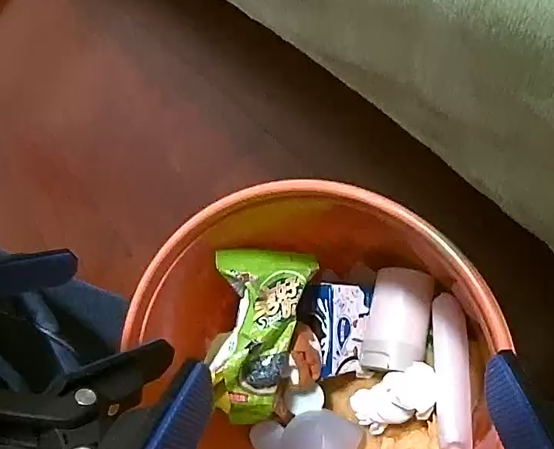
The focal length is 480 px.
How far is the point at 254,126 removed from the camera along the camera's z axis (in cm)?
62.4

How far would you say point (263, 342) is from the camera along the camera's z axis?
0.286 meters

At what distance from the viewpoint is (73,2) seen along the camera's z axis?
927 millimetres

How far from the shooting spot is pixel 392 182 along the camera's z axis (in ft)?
1.724

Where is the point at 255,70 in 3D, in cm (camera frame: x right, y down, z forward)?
(-3.4, -21.5, 64.5)

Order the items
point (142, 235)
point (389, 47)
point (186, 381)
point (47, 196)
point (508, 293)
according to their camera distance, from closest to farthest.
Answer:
point (186, 381)
point (389, 47)
point (508, 293)
point (142, 235)
point (47, 196)

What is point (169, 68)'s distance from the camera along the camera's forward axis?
0.723 meters

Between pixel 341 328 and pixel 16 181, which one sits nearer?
pixel 341 328

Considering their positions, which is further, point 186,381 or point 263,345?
point 263,345

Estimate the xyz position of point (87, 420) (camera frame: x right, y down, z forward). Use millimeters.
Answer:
(-46, 44, 98)

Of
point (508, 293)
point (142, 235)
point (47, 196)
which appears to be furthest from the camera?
point (47, 196)

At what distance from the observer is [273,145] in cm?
60.5

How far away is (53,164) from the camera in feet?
2.653

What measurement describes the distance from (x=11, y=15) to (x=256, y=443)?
129.5 centimetres

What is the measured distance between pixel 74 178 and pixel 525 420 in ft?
2.661

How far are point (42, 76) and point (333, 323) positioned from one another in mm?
902

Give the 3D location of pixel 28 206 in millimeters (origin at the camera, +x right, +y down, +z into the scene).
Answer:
(-480, -38, 827)

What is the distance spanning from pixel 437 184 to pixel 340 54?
34.1 centimetres

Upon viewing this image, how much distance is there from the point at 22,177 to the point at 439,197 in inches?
30.58

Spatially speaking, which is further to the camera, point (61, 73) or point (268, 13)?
point (61, 73)

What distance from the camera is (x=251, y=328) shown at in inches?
11.19

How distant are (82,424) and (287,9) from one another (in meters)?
0.190

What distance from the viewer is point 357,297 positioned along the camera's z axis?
0.295 m
